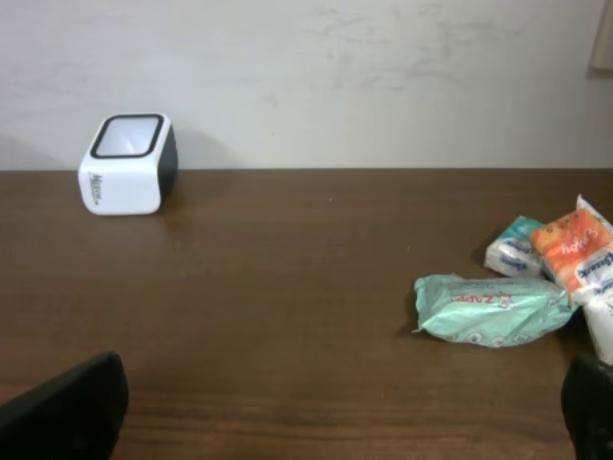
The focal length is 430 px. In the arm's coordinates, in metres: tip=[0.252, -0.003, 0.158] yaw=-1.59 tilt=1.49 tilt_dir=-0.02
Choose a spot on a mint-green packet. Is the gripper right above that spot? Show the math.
Mint-green packet: at (492, 308)
Spot straight below the gripper: below the image
Offset right in the image ≈ 0.109 m
Offset up in the image ≈ 0.178 m
Image right, in the arm's axes = (cos(yaw), sin(yaw)) = (cos(-1.59), sin(-1.59)) = (-0.019, -1.000)
Image up, in the arm's axes = (-sin(yaw), cos(yaw)) = (1.000, -0.019)
Move = offset right × image right + offset up × image up = 0.109 × (-0.019, -1.000) + 0.178 × (1.000, -0.019) = (0.176, -0.112) m
Goal = tip + move = (0.252, -0.003) + (0.176, -0.112) = (0.428, -0.115) m
Length of the move = √(0.176² + (-0.112)²) = 0.209 m
Lined up (within 0.02 m)? 0.209 ≥ 0.02, so no
